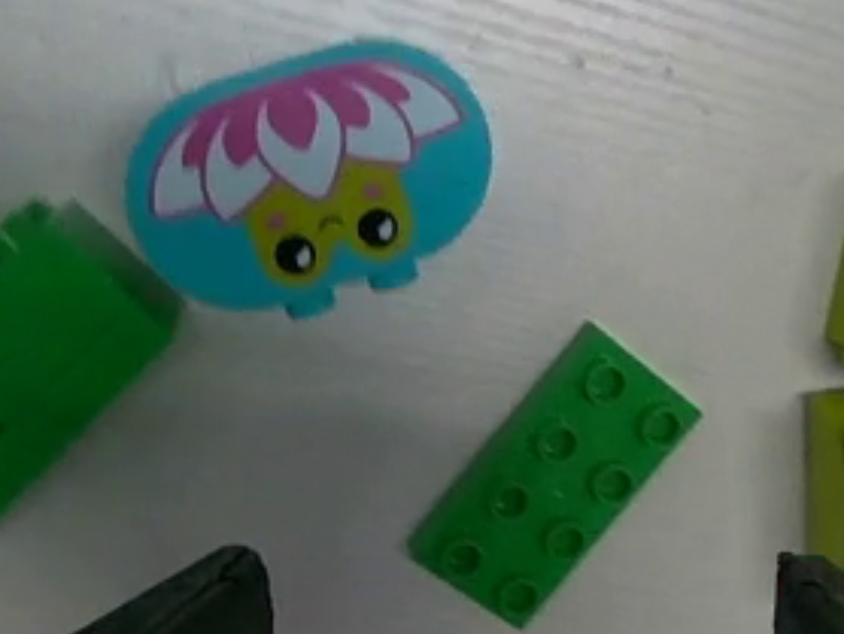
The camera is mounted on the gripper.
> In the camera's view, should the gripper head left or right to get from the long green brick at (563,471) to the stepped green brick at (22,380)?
Left.
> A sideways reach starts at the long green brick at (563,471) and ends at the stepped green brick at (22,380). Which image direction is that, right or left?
Left.
